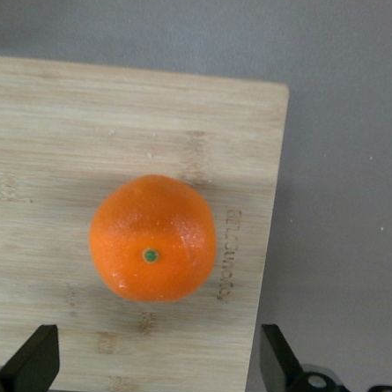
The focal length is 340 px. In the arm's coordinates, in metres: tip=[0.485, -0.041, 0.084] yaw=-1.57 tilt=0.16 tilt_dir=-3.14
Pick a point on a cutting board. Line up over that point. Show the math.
Cutting board: at (72, 146)
Spot straight below the gripper: (163, 301)
Offset right in the picture ≈ -0.059 m
Offset up in the picture ≈ 0.082 m
Picture right, in the arm's axes = (cos(yaw), sin(yaw)) = (cos(-1.57), sin(-1.57)) = (0.001, -1.000)
Picture up, in the arm's axes = (-sin(yaw), cos(yaw)) = (1.000, 0.001)
Move = offset right × picture right + offset up × picture up = -0.059 × (0.001, -1.000) + 0.082 × (1.000, 0.001) = (0.082, 0.059) m
Goal = tip + move = (0.485, -0.041) + (0.082, 0.059) = (0.567, 0.018) m
Distance to move = √(0.082² + 0.059²) = 0.101 m
Lined up before the move (within 0.02 m)? 0.101 ≥ 0.02, so no
